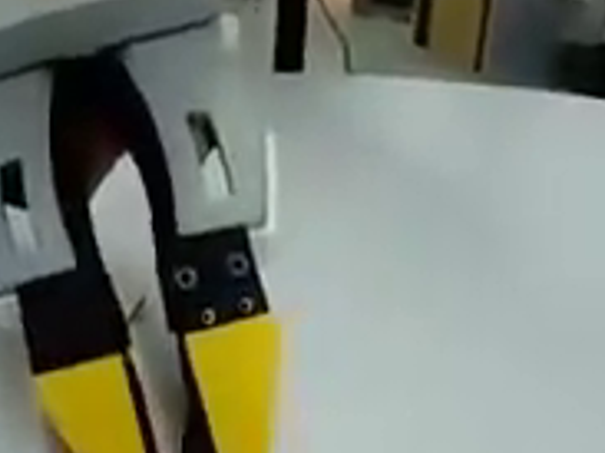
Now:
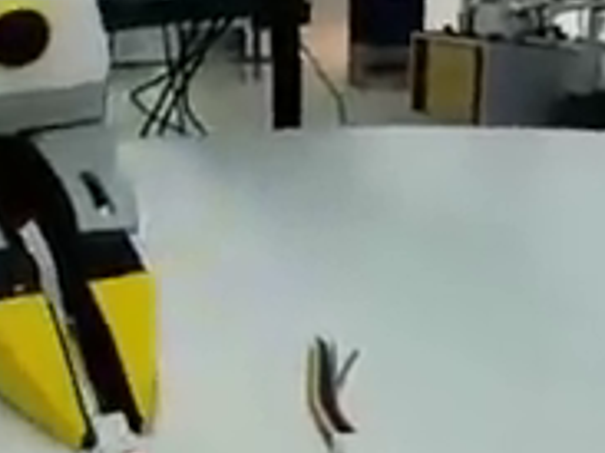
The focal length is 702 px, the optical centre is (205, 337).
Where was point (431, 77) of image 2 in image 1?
[436, 14]
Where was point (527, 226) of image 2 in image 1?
[534, 211]
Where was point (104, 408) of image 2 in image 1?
moved
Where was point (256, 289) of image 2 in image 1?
hidden
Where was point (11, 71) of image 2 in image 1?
moved
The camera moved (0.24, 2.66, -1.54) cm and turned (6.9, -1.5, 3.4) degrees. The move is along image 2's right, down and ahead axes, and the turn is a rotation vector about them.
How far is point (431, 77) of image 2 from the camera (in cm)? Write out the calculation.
Match in image 1: (436, 14)
Lens distortion: too large to triangulate
Estimated depth ≈ 495.0 cm
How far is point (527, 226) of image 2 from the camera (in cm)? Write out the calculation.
Match in image 1: (534, 211)
Lens distortion: too large to triangulate
Estimated depth ≈ 37.0 cm
